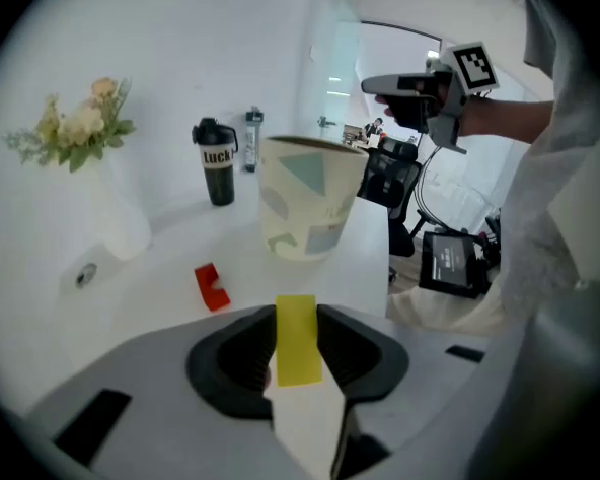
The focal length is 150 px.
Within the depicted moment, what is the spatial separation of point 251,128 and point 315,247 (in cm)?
53.6

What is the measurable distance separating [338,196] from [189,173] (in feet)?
1.56

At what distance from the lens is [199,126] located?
0.787 ft

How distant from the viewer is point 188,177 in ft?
1.30

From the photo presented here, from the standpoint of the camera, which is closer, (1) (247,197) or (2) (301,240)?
(2) (301,240)

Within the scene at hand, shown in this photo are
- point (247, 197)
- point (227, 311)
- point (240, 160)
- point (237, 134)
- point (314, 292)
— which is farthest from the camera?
point (240, 160)

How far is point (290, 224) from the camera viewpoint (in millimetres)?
231

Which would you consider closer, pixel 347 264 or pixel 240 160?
pixel 347 264

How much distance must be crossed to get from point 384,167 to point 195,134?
54.46 inches

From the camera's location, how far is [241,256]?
0.27 m

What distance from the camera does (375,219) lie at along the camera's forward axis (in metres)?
0.44

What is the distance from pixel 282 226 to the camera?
0.787 feet

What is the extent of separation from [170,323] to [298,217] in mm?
241

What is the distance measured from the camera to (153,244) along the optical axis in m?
0.25

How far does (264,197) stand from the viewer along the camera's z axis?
0.23m

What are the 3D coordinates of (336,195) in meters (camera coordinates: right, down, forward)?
(0.051, -0.061, 0.201)

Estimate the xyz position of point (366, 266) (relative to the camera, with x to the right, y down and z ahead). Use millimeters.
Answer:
(134, 54, 294)
